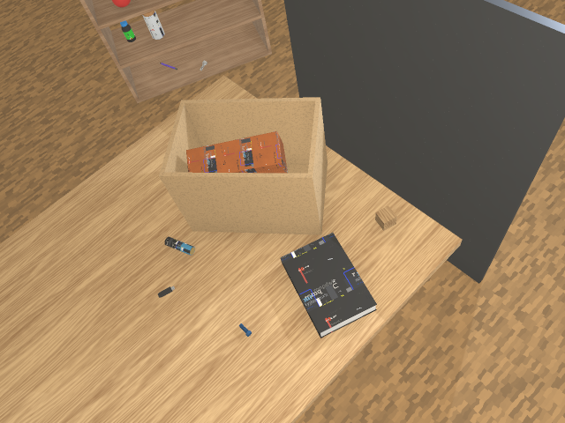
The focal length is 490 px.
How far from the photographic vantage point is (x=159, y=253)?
1.112 metres

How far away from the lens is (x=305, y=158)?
115.7 cm

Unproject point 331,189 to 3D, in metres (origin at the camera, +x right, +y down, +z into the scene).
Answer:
(0.114, -0.052, 1.135)

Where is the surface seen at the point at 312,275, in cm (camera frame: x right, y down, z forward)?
(6.0, 13.1, 99.4)

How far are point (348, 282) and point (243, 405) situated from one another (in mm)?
309

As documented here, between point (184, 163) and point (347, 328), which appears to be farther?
point (184, 163)

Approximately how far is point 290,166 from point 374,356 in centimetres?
76.7

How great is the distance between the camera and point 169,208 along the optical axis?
1174 mm

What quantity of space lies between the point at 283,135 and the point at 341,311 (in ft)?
1.345

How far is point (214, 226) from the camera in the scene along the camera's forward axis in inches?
43.31

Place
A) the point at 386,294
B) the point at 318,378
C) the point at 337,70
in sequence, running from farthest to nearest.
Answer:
the point at 337,70 > the point at 386,294 > the point at 318,378

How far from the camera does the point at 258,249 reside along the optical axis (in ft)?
3.541

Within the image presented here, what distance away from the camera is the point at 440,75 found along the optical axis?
1.134m

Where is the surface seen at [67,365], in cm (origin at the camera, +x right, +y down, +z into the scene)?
(-44.2, 31.7, 100.3)

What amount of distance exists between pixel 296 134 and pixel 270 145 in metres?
0.135

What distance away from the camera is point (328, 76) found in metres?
1.496

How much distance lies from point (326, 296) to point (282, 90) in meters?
1.514

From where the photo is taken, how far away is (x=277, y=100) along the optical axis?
100.4 centimetres

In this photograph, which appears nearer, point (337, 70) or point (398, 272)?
point (398, 272)

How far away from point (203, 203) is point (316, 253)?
0.258 m

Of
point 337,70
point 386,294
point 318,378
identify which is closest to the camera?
point 318,378

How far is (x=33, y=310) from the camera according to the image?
1081mm
